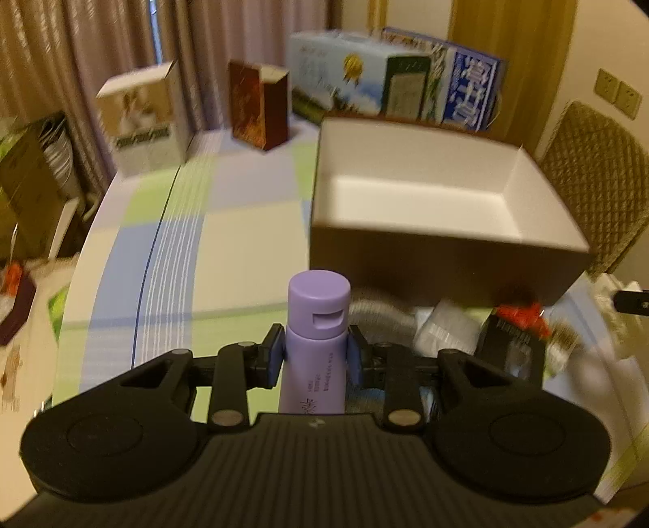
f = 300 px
### how far past the spot at [150, 112] is the spot at [495, 28], depth-wise
roughly 8.2 centimeters

### Estimate the distance from the camera to the spot at [147, 304].
roughly 32.0 centimeters

### distance camera the spot at [453, 25]
roughly 48.4 centimeters

### Can you tell me whether the spot at [366, 99] or the spot at [535, 289] is closer to the camera?
the spot at [535, 289]

### Under 13 centimeters from the camera, the spot at [166, 332]? (yes/no)
no

